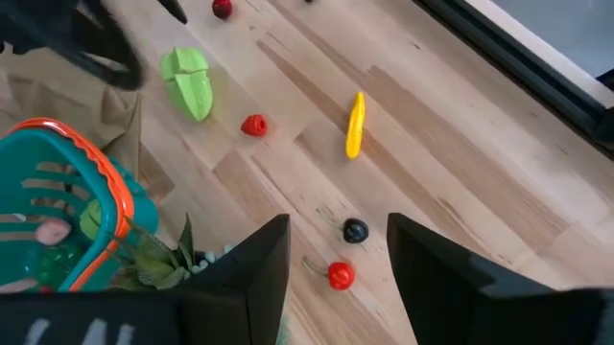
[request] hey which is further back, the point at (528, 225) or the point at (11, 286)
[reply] point at (11, 286)
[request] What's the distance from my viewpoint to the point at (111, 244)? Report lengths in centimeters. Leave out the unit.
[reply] 25.9
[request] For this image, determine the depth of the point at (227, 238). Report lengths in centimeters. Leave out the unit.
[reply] 33.5
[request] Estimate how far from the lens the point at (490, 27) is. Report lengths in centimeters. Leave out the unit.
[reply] 27.9
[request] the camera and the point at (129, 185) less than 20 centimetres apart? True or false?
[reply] False
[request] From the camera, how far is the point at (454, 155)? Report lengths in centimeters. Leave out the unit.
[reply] 28.7
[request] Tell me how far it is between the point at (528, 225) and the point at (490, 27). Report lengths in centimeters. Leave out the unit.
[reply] 18.1
